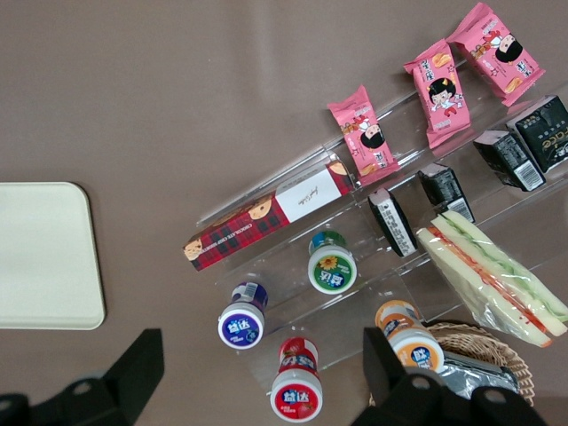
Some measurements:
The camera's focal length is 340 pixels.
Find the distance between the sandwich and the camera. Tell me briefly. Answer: 33 cm from the camera.
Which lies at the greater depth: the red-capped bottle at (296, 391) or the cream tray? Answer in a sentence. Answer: It would be the cream tray.
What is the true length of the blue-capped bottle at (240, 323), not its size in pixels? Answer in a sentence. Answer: I make the blue-capped bottle at (240, 323) about 9 cm.
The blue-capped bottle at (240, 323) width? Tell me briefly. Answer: Probably around 5 cm.
